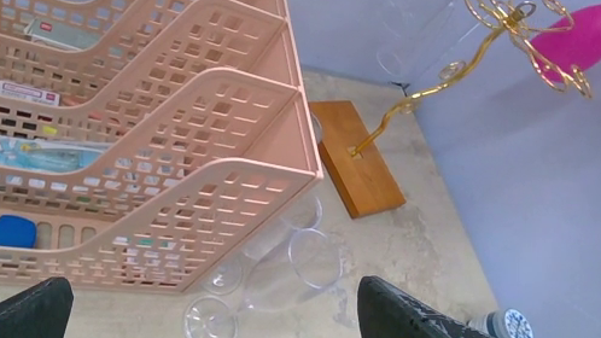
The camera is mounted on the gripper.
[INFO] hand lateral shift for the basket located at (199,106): Left: 0.022 m
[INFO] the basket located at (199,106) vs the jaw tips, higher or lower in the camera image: Higher
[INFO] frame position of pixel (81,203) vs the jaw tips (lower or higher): Higher
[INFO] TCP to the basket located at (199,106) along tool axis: 0.237 m
